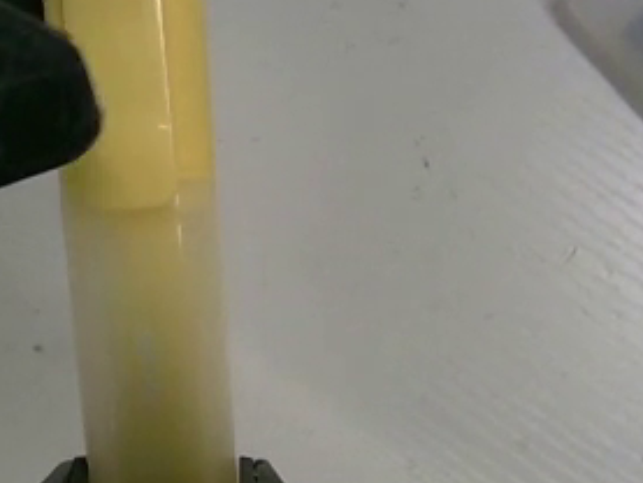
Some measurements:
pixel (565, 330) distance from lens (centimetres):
24.1
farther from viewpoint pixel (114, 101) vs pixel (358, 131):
pixel (358, 131)
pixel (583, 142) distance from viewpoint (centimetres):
24.8
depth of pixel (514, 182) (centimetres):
24.9
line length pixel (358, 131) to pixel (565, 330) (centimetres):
7.6
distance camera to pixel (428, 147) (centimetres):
25.4
